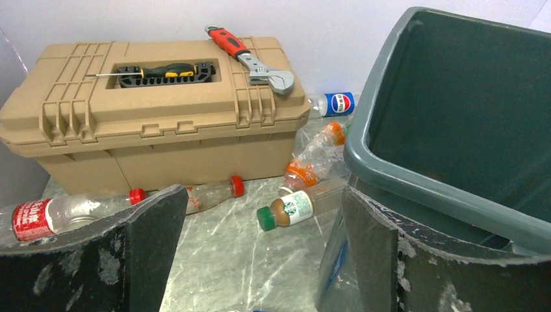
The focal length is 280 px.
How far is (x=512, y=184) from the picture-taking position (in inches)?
16.03

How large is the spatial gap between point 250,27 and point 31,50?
0.433 meters

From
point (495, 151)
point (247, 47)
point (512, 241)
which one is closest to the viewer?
point (512, 241)

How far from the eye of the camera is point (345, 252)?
26.1cm

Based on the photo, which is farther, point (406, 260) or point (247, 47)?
point (247, 47)

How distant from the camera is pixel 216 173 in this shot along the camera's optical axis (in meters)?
0.536

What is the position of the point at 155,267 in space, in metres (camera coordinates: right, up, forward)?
(-0.047, -0.043, 0.111)

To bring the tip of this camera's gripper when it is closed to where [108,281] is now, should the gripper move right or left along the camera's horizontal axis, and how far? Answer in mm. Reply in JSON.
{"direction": "left", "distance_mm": 42}

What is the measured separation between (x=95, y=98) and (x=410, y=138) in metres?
0.479

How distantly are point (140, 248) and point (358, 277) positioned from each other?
8.7cm

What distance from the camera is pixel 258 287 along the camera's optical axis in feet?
1.430

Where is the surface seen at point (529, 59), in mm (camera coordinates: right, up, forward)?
(303, 117, 331)

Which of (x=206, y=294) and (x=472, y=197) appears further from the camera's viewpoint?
(x=206, y=294)

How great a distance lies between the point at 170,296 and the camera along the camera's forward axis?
0.419 meters

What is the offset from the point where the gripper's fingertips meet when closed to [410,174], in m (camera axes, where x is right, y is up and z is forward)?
(0.080, 0.008, 0.002)

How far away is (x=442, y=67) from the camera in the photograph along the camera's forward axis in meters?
0.374

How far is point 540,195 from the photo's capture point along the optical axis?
0.369m

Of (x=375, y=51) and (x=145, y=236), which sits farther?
(x=375, y=51)

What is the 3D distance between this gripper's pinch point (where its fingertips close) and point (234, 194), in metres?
0.395

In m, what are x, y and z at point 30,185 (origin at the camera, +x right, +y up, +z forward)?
(-0.466, -0.053, 0.529)

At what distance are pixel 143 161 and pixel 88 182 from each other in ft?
0.349

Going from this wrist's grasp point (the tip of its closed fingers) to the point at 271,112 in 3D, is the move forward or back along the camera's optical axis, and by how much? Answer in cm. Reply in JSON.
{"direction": "forward", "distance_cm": 28.1}

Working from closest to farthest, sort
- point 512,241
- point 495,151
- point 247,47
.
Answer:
point 512,241 → point 495,151 → point 247,47

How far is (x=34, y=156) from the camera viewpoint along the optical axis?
1.273 ft

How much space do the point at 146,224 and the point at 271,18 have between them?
1.917ft

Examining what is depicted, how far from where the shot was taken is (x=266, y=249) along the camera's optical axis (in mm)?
479

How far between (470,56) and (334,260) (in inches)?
12.12
